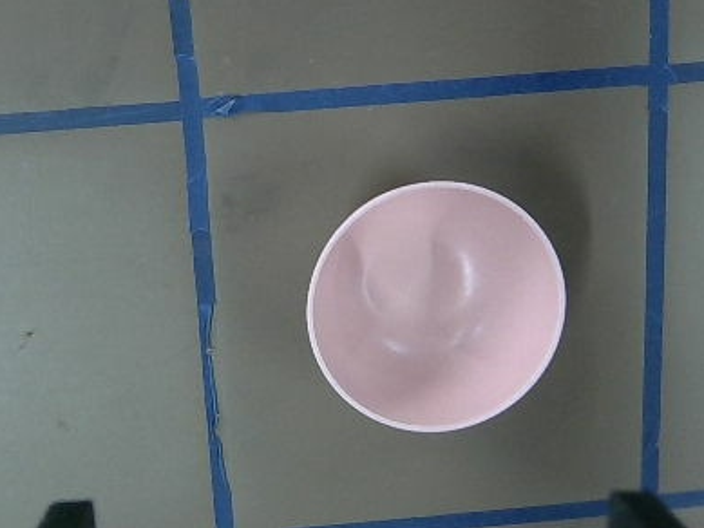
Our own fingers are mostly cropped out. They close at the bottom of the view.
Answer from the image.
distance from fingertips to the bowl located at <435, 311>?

28.4 cm

